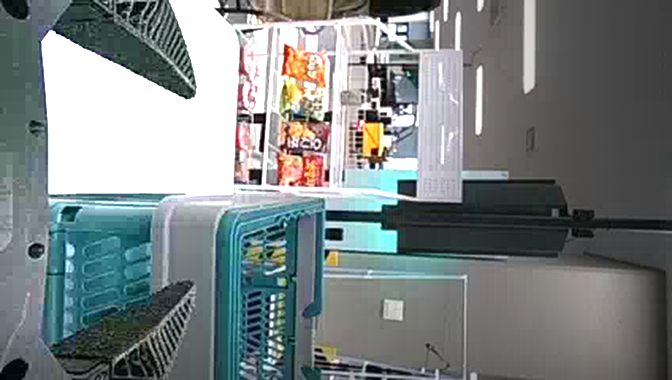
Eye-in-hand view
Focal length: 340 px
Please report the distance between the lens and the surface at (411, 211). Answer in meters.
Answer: The camera is 1.48 metres from the surface at (411, 211).
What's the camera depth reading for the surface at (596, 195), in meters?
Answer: Estimated at 2.65 metres.
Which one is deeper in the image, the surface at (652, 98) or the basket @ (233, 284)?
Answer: It would be the surface at (652, 98).
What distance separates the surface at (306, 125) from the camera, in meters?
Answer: I'd say 1.57 metres.
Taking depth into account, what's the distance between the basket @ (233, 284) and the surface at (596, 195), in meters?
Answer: Estimated: 3.21 metres.
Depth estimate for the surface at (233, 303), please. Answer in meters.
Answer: The depth is 0.23 metres.
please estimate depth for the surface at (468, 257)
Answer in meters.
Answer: Approximately 2.19 metres.
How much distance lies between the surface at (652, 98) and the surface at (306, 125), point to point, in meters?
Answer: I'd say 2.27 metres.
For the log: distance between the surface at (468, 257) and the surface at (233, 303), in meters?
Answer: Roughly 2.19 metres.
